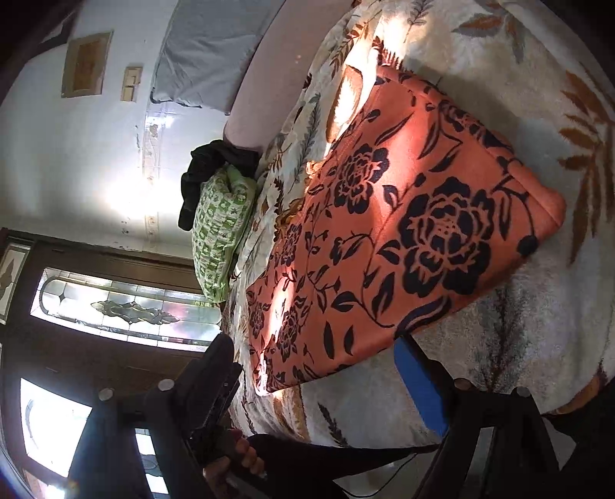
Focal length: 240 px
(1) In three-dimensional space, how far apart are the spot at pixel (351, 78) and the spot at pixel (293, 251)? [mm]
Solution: Around 329mm.
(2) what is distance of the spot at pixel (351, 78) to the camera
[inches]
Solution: Around 12.2in.
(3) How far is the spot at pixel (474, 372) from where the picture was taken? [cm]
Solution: Around 11.3cm.
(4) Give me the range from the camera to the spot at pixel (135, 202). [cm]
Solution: Around 103.3cm.
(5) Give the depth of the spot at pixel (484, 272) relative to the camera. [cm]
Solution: Around 9.8cm.
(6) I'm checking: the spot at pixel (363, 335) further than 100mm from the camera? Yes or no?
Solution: Yes.
